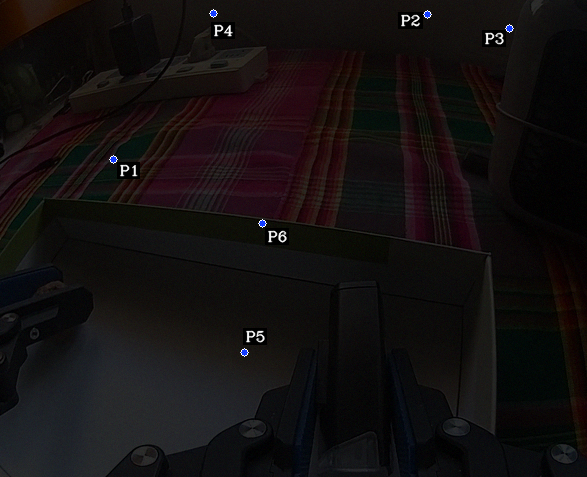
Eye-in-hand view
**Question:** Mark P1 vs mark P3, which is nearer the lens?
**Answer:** That would be mark P1.

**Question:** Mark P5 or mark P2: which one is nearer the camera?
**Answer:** Pretty sure it's mark P5.

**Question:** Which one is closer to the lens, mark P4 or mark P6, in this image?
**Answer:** Mark P6 is nearer the lens.

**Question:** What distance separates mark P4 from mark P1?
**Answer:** Best guess: 29.9 cm.

